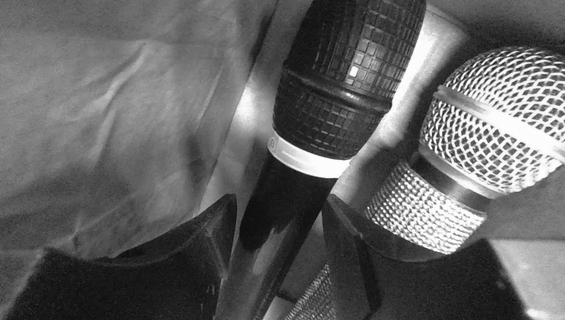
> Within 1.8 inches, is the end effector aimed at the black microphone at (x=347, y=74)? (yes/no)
No
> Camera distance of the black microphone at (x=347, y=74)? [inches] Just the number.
4.0
